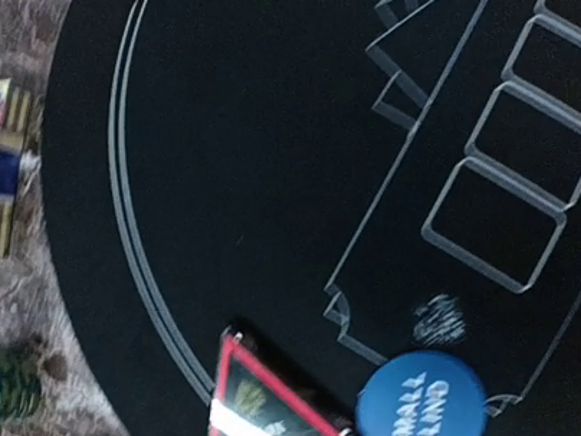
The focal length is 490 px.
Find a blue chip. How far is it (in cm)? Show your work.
Pixel: (420, 410)
Edge pixels: (360, 431), (483, 394)
Size in the image = √((483 − 360)² + (431 − 394)²) = 128 px
Actual size ≈ 4.9 cm
Depth = focal length × actual size / size in the image = 490 × 4.9 / 128 = 18.8 cm
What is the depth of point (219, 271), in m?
0.198
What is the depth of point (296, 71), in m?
0.187
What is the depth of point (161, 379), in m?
0.206
